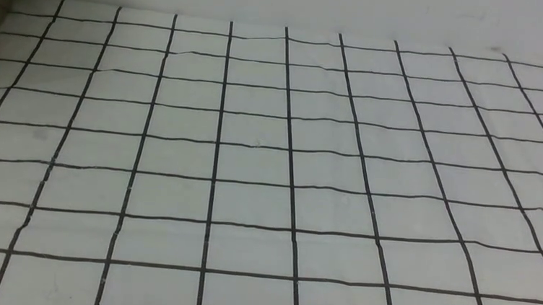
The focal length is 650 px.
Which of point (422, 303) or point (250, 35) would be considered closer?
point (422, 303)

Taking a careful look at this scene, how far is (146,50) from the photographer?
518mm

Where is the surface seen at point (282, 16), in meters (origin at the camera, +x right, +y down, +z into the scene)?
(0.010, -0.118, 0.578)

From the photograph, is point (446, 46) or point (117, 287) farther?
point (446, 46)

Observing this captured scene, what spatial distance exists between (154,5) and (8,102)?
0.185 m

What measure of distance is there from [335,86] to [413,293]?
0.211 m

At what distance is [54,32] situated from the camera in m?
0.523

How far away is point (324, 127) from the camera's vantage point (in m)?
0.455

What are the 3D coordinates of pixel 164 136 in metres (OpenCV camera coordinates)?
(-0.069, -0.010, 0.424)

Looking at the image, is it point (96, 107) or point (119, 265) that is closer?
point (119, 265)

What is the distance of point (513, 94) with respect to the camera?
0.529m

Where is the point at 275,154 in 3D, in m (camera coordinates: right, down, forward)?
(0.003, 0.001, 0.422)

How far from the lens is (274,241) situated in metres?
0.354

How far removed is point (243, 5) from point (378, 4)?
11.4 cm

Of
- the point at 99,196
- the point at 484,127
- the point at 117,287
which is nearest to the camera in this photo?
the point at 117,287

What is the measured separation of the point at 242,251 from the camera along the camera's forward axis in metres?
0.345

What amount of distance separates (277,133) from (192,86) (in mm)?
80

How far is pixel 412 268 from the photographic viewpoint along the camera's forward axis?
351mm

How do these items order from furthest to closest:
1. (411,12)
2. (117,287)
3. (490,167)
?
(411,12), (490,167), (117,287)

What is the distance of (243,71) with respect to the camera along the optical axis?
0.510 m

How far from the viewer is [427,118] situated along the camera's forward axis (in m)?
0.483

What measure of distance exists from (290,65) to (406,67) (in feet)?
0.320

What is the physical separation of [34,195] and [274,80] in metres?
0.210
